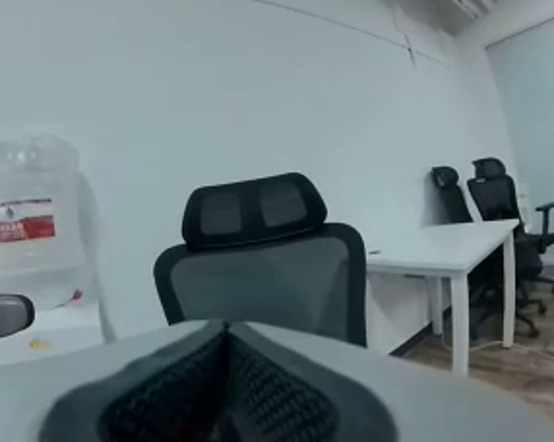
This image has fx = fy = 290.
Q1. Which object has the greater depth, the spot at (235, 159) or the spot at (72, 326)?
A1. spot at (235, 159)

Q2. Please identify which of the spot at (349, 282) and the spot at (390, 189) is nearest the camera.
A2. spot at (349, 282)

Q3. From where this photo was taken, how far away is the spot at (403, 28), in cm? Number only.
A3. 225.1

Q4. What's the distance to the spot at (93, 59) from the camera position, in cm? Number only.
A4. 84.8

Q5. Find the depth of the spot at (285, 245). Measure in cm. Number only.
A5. 76.2

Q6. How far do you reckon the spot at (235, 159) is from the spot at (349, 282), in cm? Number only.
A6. 70.4

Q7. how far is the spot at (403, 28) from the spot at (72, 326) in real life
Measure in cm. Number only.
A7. 305.0

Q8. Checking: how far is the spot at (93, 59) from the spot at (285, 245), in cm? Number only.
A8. 95.8

